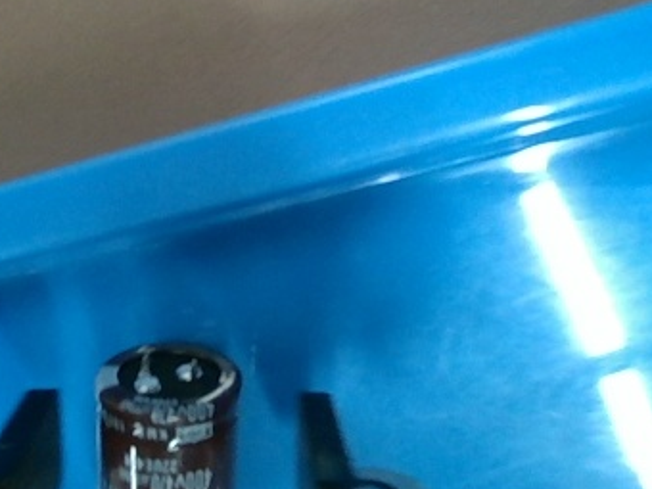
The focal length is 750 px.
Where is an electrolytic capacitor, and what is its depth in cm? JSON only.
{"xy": [167, 476], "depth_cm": 13.4}
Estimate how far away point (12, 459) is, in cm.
12.9
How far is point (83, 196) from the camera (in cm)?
13.1
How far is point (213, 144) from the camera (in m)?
0.125
